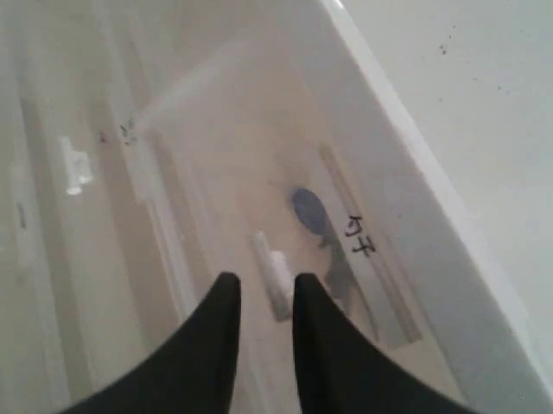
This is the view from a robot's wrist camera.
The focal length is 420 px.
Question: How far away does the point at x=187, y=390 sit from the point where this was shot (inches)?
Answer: The camera is 2.5 inches from the point at x=187, y=390.

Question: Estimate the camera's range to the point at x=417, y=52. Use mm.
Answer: Depth: 483 millimeters.

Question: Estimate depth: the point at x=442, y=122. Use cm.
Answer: It's 45.8 centimeters away.

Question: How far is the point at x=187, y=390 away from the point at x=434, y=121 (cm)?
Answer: Roughly 44.9 centimeters.

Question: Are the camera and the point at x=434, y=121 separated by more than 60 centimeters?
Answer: no

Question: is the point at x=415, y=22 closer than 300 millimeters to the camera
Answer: no

